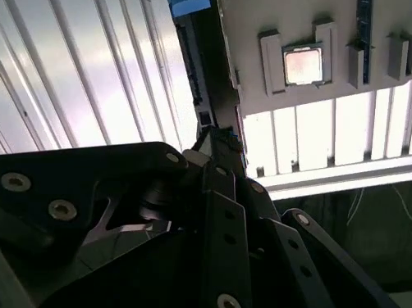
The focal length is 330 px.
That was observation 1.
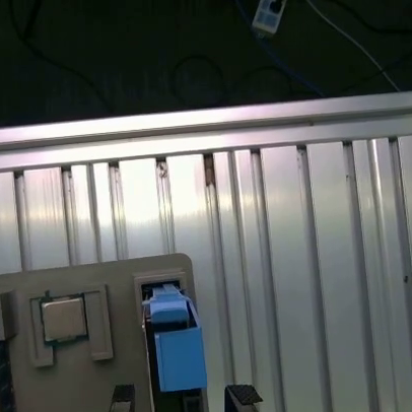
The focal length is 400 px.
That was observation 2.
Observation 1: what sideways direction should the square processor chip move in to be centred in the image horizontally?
Left.

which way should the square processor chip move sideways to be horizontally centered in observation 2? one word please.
Right.

